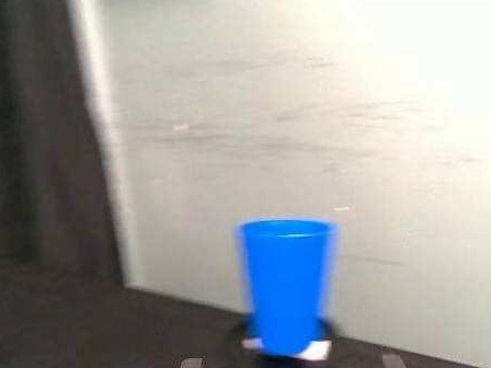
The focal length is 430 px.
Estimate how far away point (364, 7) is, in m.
0.606
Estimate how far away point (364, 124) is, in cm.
66.4
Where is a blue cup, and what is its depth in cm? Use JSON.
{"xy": [287, 254], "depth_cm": 25.7}
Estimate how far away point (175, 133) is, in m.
0.842
